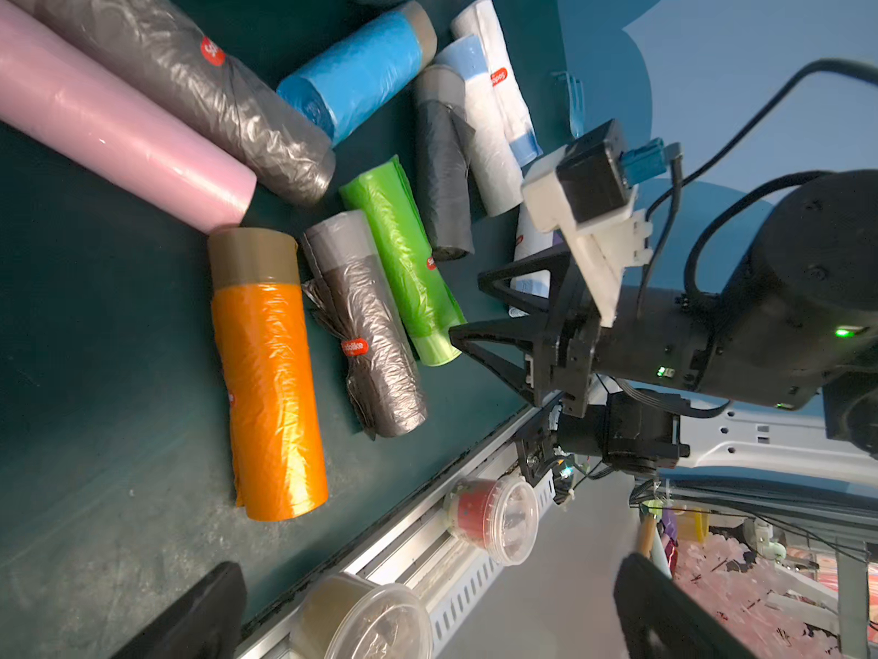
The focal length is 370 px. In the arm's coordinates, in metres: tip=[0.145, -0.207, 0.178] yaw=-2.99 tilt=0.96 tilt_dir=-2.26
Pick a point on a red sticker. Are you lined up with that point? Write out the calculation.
Red sticker: at (213, 53)
Where the gripper would land if it went straight down: (214, 471)
Error right in the picture ≈ -0.026 m
Error up in the picture ≈ 0.196 m
Picture right, in the arm's axes = (cos(yaw), sin(yaw)) = (cos(-2.99), sin(-2.99)) = (-0.989, -0.151)
Picture up, in the arm's axes = (-sin(yaw), cos(yaw)) = (0.151, -0.989)
Move = error right × picture right + error up × picture up = -0.026 × (-0.989, -0.151) + 0.196 × (0.151, -0.989) = (0.055, -0.190) m
Target = tip + move = (0.145, -0.207) + (0.055, -0.190) = (0.200, -0.397) m
Distance to move = √(0.055² + (-0.190)²) = 0.198 m
Lined up (within 0.02 m)? 0.198 ≥ 0.02, so no
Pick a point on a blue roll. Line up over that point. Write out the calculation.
Blue roll: at (348, 81)
Where the gripper would land if it went straight down: (214, 471)
Error right in the picture ≈ 0.050 m
Error up in the picture ≈ 0.229 m
Picture right, in the arm's axes = (cos(yaw), sin(yaw)) = (cos(-2.99), sin(-2.99)) = (-0.989, -0.151)
Picture up, in the arm's axes = (-sin(yaw), cos(yaw)) = (0.151, -0.989)
Move = error right × picture right + error up × picture up = 0.050 × (-0.989, -0.151) + 0.229 × (0.151, -0.989) = (-0.015, -0.234) m
Target = tip + move = (0.145, -0.207) + (-0.015, -0.234) = (0.130, -0.441) m
Distance to move = √((-0.015)² + (-0.234)²) = 0.234 m
Lined up before the move (within 0.02 m)? 0.234 ≥ 0.02, so no
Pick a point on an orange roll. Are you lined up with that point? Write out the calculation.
Orange roll: at (257, 303)
Where the gripper would land if it went straight down: (214, 471)
Error right in the picture ≈ 0.003 m
Error up in the picture ≈ 0.085 m
Picture right, in the arm's axes = (cos(yaw), sin(yaw)) = (cos(-2.99), sin(-2.99)) = (-0.989, -0.151)
Picture up, in the arm's axes = (-sin(yaw), cos(yaw)) = (0.151, -0.989)
Move = error right × picture right + error up × picture up = 0.003 × (-0.989, -0.151) + 0.085 × (0.151, -0.989) = (0.010, -0.085) m
Target = tip + move = (0.145, -0.207) + (0.010, -0.085) = (0.155, -0.292) m
Distance to move = √(0.010² + (-0.085)²) = 0.086 m
Lined up (within 0.02 m)? 0.086 ≥ 0.02, so no
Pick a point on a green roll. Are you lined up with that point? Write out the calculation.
Green roll: at (377, 193)
Where the gripper would land if it went straight down: (214, 471)
Error right in the picture ≈ 0.080 m
Error up in the picture ≈ 0.170 m
Picture right, in the arm's axes = (cos(yaw), sin(yaw)) = (cos(-2.99), sin(-2.99)) = (-0.989, -0.151)
Picture up, in the arm's axes = (-sin(yaw), cos(yaw)) = (0.151, -0.989)
Move = error right × picture right + error up × picture up = 0.080 × (-0.989, -0.151) + 0.170 × (0.151, -0.989) = (-0.053, -0.180) m
Target = tip + move = (0.145, -0.207) + (-0.053, -0.180) = (0.092, -0.387) m
Distance to move = √((-0.053)² + (-0.180)²) = 0.188 m
Lined up (within 0.02 m)? 0.188 ≥ 0.02, so no
